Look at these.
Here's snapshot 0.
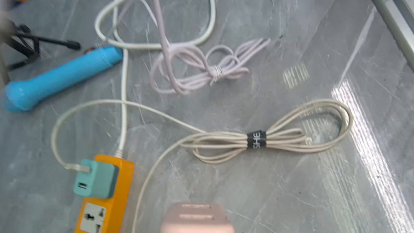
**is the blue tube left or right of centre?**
left

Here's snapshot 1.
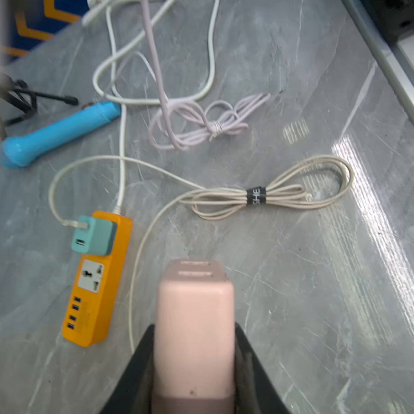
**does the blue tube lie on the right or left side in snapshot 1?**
left

